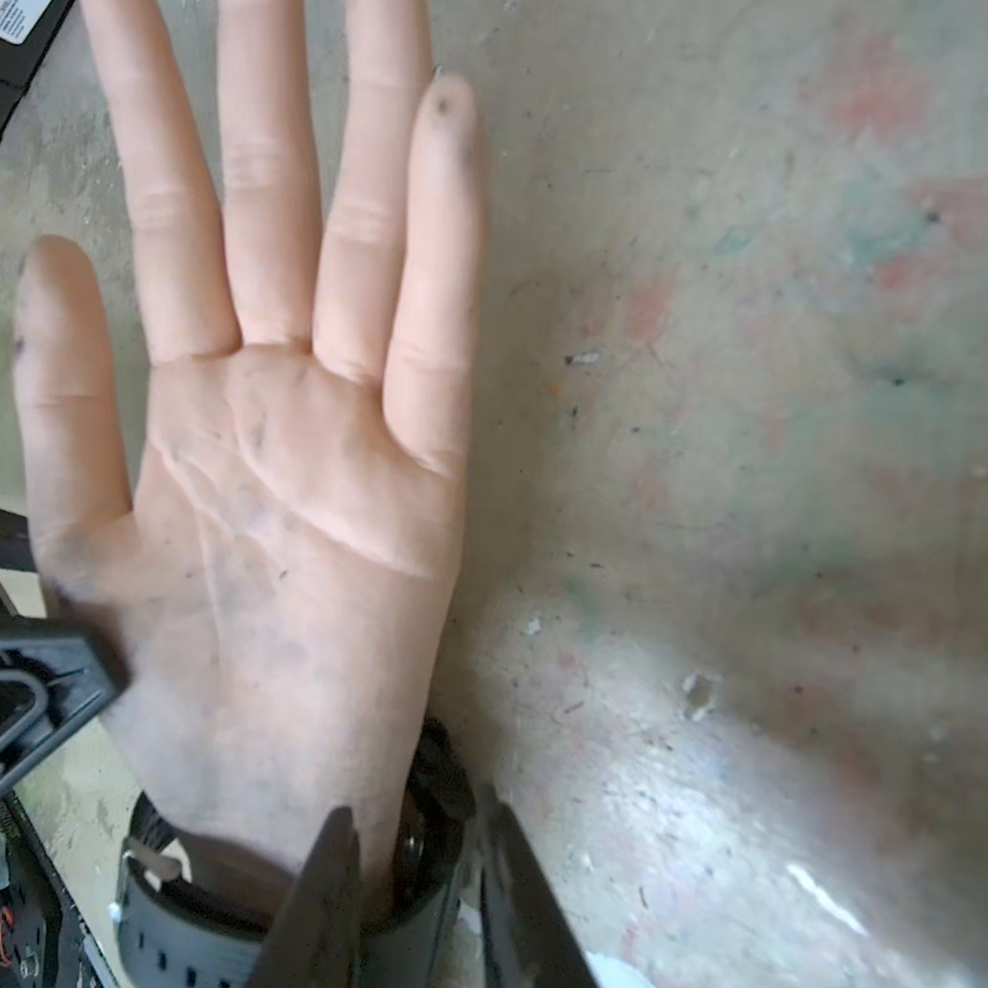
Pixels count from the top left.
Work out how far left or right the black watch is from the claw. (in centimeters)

Left 4.1 centimeters

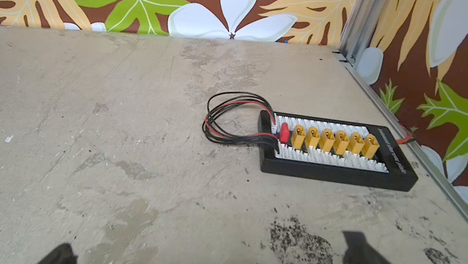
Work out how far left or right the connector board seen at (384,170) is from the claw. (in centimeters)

Right 16.0 centimeters

